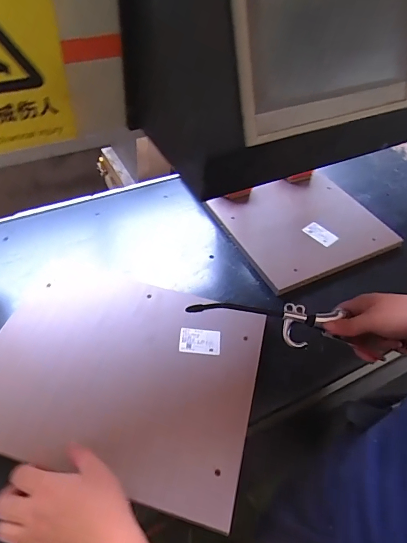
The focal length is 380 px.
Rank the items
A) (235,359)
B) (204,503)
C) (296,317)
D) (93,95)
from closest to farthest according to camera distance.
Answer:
(93,95) < (204,503) < (296,317) < (235,359)

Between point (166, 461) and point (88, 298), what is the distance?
27.5cm

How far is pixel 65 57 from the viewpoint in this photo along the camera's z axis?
36.3 cm

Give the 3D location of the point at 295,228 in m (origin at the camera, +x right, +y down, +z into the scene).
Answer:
(0.184, -0.088, 0.779)

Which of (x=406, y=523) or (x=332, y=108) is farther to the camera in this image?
(x=332, y=108)

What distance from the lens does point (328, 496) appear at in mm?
426

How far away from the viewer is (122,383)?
0.544 metres

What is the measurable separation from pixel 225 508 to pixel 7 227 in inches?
23.37

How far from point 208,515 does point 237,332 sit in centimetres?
24.3

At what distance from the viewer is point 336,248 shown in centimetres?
74.7

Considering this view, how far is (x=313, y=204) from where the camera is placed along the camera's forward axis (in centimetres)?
81.9

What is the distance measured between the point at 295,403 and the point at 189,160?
377 mm

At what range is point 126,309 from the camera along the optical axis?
0.620 meters

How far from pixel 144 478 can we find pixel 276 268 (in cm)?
40.2

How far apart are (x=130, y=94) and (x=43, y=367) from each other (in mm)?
390

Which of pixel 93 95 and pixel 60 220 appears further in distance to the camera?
pixel 60 220

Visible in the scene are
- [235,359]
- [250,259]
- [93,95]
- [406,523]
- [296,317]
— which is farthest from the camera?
[250,259]

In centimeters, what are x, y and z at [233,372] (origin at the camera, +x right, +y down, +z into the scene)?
(4.2, 14.4, 55.8)

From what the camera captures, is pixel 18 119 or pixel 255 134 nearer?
pixel 255 134

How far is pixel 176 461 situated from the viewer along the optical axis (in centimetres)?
47.5

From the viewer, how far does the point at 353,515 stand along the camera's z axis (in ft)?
1.173

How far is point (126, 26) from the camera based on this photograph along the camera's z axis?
34.6cm

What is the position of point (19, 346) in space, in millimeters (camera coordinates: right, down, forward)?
(-270, 110, 552)
